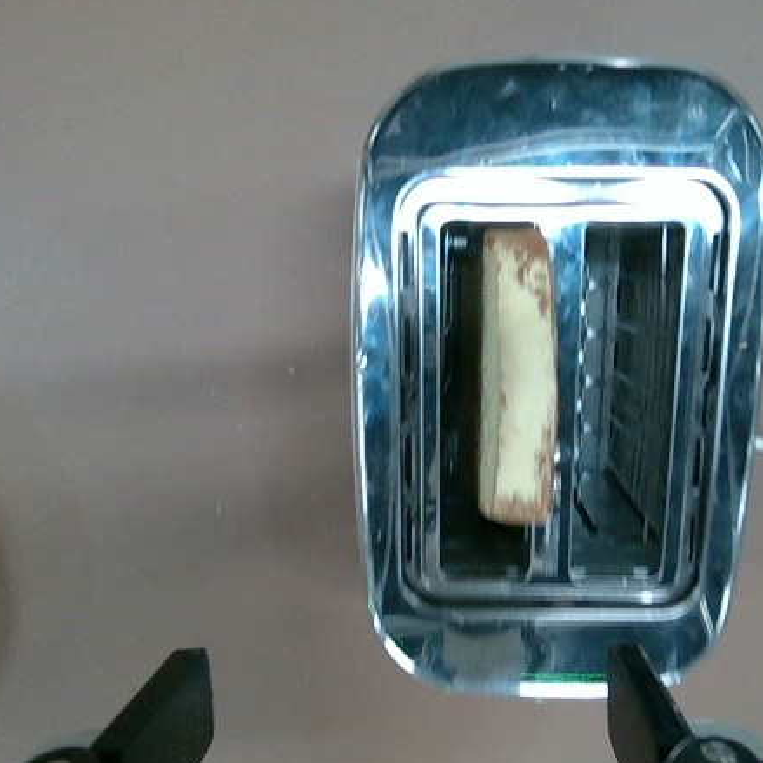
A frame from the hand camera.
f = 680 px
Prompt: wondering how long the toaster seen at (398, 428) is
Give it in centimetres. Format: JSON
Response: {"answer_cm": 24.4}

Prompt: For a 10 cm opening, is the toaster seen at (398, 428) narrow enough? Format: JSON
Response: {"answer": false}

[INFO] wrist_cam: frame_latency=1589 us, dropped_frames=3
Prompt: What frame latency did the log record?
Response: The log recorded a frame latency of 1589 us.

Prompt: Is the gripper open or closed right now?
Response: It's open.

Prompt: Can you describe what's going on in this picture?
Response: A shiny metal two-slot appliance is seen from above on a plain brownish surface, with a slice of bread in its left slot and the right slot empty. A few small specks are scattered on the surface. Two dark gripper fingers reach in from the bottom edge.

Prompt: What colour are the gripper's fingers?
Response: Black.

